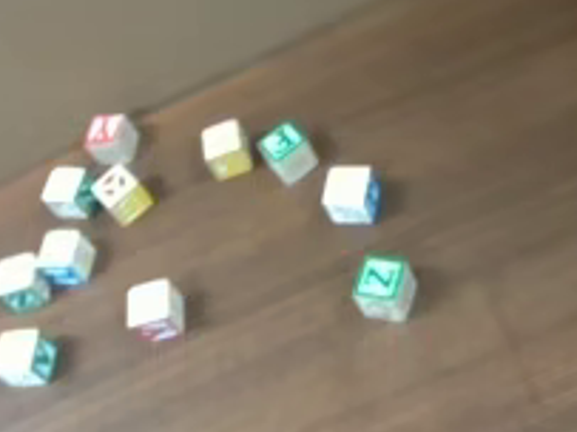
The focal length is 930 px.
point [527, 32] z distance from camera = 72 centimeters
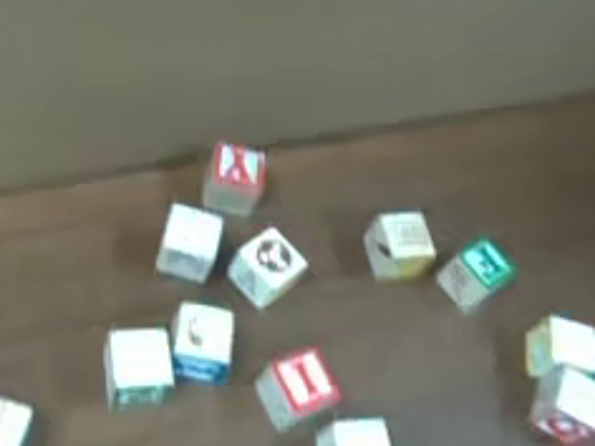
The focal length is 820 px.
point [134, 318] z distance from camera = 45 centimeters
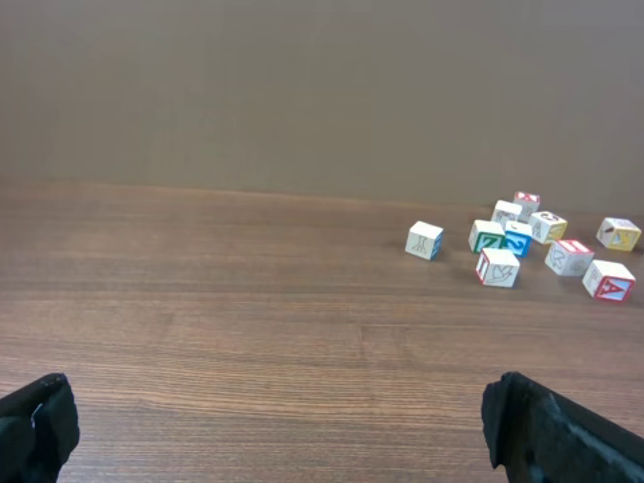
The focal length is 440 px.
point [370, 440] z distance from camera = 29 centimeters
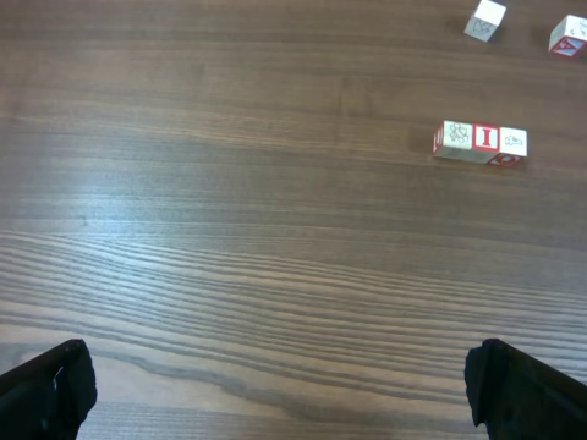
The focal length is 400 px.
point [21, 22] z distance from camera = 47 centimeters
